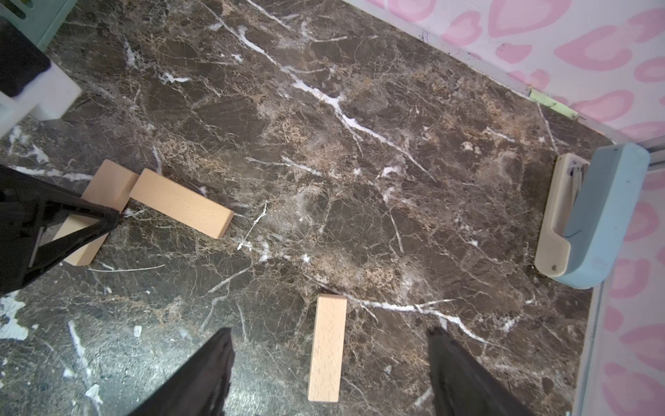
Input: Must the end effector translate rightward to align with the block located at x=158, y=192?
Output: No
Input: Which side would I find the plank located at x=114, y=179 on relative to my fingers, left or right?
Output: left
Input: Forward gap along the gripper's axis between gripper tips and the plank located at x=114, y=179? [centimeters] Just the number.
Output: 14.0
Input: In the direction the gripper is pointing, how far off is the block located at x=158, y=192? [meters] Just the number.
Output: 0.139
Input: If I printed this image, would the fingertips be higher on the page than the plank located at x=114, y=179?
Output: No
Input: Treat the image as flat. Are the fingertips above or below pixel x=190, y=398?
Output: Above
